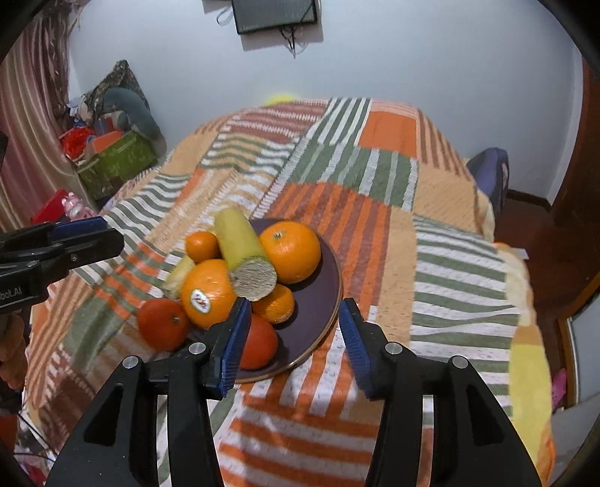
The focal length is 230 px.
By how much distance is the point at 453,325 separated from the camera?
166mm

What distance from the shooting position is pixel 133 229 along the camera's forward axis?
1.103 feet

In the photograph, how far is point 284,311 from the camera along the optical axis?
188 millimetres

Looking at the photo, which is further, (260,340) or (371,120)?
(371,120)

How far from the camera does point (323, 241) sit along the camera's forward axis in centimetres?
24.1

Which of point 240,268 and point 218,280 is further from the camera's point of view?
point 218,280

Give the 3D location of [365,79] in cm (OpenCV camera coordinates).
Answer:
(36.2, -85.3, 89.8)

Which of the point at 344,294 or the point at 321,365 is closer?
the point at 321,365

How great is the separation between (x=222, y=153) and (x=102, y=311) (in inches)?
13.95

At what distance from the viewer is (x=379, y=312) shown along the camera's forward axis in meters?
0.192

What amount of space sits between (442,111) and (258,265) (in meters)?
1.342

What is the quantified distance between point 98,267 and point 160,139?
144.2 cm

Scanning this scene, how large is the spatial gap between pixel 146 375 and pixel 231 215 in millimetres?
179

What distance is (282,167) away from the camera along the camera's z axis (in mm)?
370

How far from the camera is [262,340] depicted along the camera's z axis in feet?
0.522

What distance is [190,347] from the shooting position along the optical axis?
0.075m

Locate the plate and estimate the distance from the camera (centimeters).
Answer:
(319, 296), 20.9 centimeters

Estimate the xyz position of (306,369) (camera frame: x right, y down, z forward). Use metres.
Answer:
(0.011, 0.097, 0.167)
